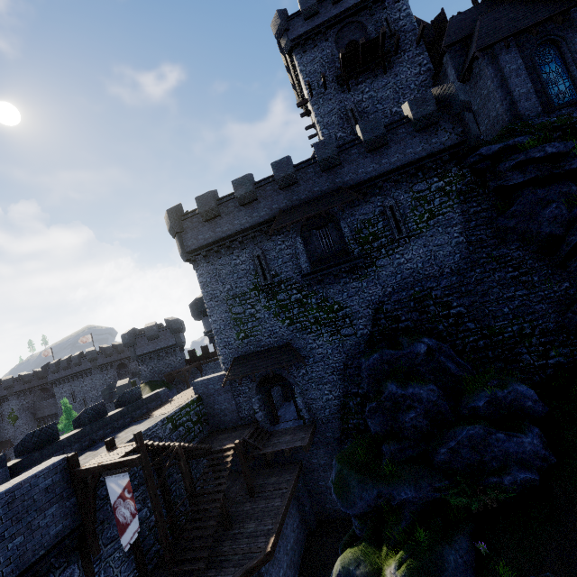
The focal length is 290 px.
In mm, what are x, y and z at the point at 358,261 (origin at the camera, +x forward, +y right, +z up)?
(18328, 4439, 1690)

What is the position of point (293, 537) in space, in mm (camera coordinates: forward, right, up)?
(16656, 286, -14392)

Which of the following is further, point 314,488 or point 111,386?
point 111,386

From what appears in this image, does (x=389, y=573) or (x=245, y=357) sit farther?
(x=245, y=357)

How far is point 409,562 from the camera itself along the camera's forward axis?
36.2ft

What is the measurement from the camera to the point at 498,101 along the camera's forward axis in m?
16.9

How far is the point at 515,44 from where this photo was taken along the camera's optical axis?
1636 cm

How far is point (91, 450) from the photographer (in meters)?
15.4

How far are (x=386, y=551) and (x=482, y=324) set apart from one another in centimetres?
1214

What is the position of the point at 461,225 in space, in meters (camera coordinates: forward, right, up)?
(17.30, 10.35, 3.76)

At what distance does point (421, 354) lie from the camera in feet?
50.4

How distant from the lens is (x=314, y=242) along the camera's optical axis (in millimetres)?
19875

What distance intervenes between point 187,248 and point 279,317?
28.3 ft

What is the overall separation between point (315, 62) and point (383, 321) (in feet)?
75.8

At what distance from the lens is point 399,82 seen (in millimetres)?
23406

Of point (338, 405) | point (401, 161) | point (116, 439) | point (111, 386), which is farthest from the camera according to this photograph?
point (111, 386)

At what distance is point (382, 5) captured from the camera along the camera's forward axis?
77.6 feet

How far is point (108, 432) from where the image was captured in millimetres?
17672

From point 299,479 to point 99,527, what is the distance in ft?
36.6

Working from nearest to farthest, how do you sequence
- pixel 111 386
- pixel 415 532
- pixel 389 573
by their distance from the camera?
1. pixel 389 573
2. pixel 415 532
3. pixel 111 386

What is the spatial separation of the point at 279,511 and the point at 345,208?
17886mm

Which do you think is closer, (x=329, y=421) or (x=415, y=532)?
(x=415, y=532)

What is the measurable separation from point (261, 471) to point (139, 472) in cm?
826
